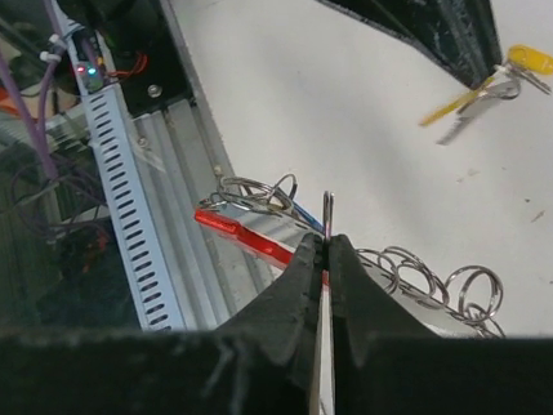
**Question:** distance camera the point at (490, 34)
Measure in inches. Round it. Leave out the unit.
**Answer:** 6

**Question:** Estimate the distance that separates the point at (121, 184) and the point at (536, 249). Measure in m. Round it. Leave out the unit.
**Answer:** 0.40

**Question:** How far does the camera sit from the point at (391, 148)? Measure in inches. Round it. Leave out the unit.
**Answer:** 18

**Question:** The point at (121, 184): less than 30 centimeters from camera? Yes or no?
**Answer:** No

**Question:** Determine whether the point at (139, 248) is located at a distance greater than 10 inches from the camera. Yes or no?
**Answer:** Yes

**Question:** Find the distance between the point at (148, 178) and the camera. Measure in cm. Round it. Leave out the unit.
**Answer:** 51

